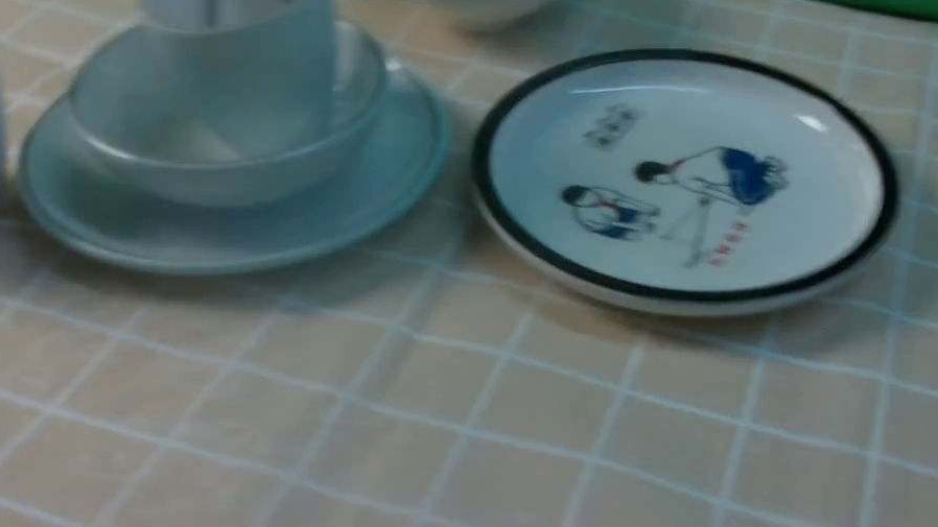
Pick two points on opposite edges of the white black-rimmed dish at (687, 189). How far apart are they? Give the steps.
Real size ≈ 19.0 cm
Opposite edges: (475, 183), (896, 183)
Size in the image = 896 − 475 = 421 px
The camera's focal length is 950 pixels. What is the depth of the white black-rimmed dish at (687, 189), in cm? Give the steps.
Depth = focal length × real size ÷ size in the image = 950 × 19.0 ÷ 421 = 42.9 cm
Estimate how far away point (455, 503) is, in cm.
32.4
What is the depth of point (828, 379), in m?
0.377
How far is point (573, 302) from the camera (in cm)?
39.8
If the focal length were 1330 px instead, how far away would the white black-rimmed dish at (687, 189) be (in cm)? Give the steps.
Depth = focal length × real size ÷ size in the image = 1330 × 19.0 ÷ 421 = 60.0 cm
